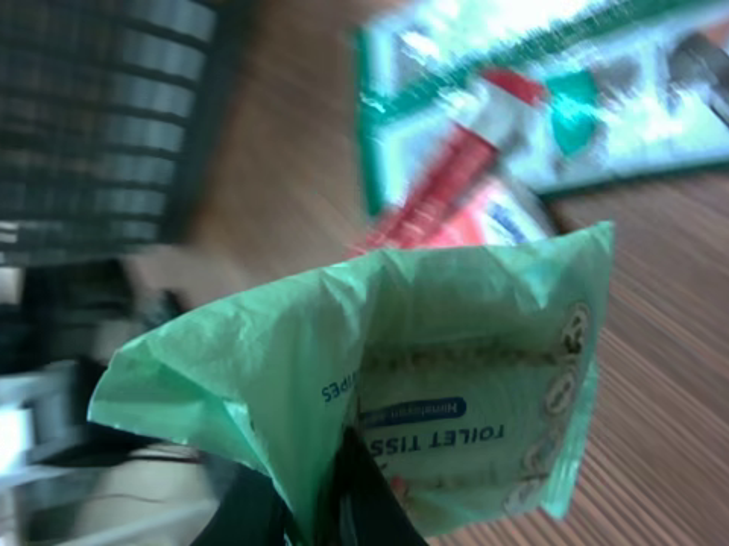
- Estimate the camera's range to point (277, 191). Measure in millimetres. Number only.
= 426
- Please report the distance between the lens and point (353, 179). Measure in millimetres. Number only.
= 360
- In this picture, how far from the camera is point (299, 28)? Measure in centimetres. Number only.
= 40.5
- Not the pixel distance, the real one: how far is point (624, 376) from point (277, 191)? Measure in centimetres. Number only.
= 29.6
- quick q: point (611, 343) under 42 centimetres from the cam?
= yes
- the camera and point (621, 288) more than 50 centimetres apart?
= no
